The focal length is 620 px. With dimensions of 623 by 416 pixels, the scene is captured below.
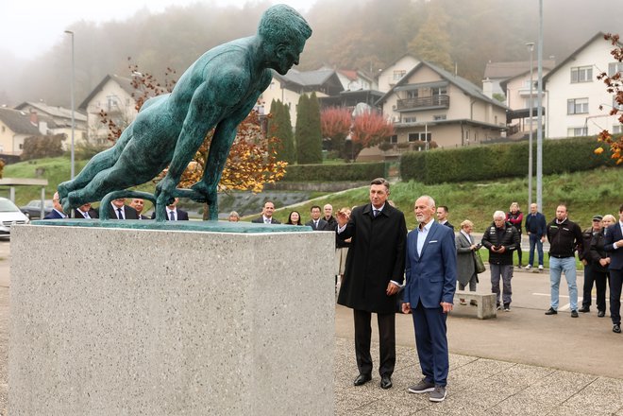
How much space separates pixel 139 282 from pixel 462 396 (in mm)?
3401

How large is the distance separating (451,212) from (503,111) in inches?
1390

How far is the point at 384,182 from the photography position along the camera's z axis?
6.36 meters

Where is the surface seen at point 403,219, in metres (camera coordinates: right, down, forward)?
(0.91, 0.12, 6.20)

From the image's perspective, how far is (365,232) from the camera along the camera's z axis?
20.7 feet

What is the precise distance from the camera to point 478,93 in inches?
2452

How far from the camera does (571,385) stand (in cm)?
602

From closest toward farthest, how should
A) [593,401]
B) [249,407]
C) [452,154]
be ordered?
[249,407], [593,401], [452,154]

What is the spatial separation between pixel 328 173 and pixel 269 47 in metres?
41.2

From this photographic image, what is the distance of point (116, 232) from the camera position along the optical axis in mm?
3635

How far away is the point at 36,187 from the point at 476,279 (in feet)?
155

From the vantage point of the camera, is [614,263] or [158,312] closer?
[158,312]

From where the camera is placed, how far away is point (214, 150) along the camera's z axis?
414 centimetres

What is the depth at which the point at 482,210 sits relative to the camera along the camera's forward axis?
31922 millimetres

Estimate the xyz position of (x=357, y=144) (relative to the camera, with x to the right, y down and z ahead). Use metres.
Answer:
(4.27, -5.94, 58.16)

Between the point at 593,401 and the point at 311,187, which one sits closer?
the point at 593,401

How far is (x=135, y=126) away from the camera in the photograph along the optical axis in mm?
4117

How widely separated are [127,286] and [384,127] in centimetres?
5507

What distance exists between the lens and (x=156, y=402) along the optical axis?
3.47 m

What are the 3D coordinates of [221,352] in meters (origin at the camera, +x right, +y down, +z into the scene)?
(-0.47, 0.75, 3.24)

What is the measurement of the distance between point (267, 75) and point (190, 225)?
1073mm

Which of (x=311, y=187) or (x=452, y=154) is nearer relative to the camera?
(x=452, y=154)

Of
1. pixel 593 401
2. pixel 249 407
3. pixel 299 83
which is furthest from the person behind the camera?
pixel 299 83
